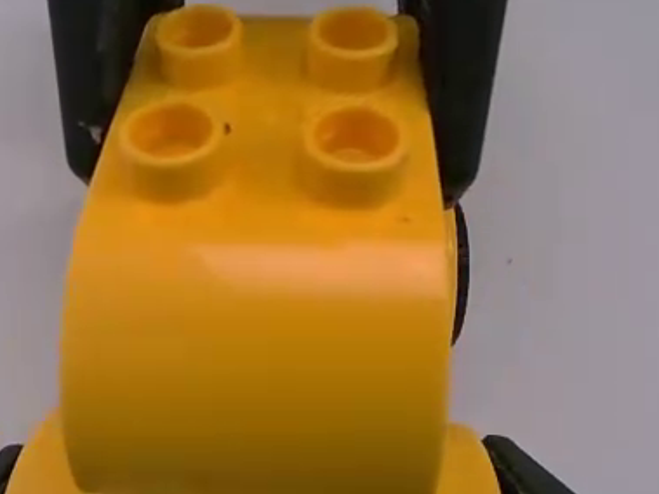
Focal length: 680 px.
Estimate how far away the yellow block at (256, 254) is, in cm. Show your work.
Physical size ≈ 3.5 cm
Edges: (75, 242), (449, 267)
Size in the image = √((449 − 75)² + (267 − 242)²) = 375 px
Depth = focal length × physical size ÷ size in the image = 680 × 3.5 ÷ 375 = 6.3 cm
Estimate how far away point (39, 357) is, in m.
0.124
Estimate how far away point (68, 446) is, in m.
0.064
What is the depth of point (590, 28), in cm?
18.9
